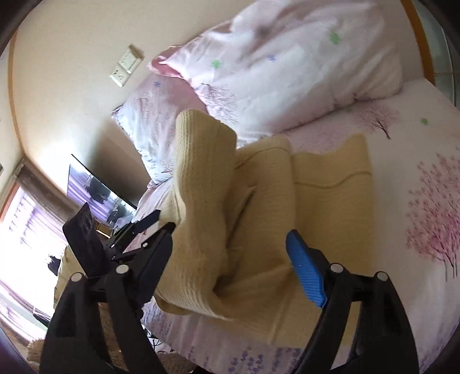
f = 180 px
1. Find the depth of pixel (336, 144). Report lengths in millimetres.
292 mm
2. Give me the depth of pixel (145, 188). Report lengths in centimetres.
107.5 cm
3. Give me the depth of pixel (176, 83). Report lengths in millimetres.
439 mm
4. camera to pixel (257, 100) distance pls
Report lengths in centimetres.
35.3 cm
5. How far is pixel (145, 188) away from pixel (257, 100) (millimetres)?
972 mm
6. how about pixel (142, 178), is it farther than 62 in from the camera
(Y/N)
N
